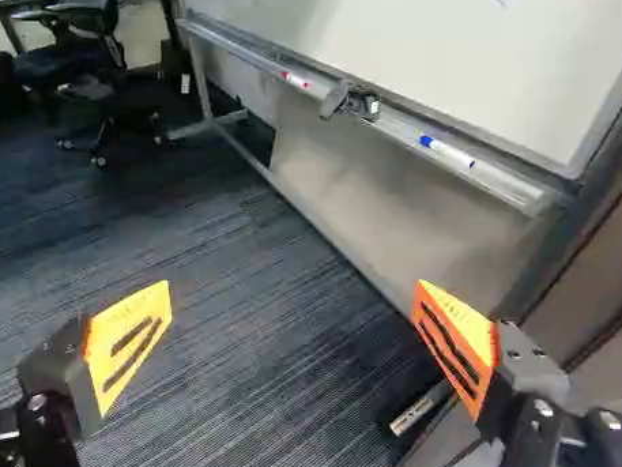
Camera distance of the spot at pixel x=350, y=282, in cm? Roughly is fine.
Maybe 127 cm.
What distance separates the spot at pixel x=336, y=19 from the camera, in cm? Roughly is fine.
Close to 77 cm.
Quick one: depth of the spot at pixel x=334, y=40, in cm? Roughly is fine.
The spot at pixel x=334, y=40 sits about 80 cm away.
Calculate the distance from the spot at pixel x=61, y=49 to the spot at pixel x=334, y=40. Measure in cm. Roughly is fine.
Around 169 cm, point to point.
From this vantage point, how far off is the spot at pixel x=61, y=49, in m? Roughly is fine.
Roughly 1.59 m from the viewpoint.
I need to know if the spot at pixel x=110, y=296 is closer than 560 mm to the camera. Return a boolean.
false
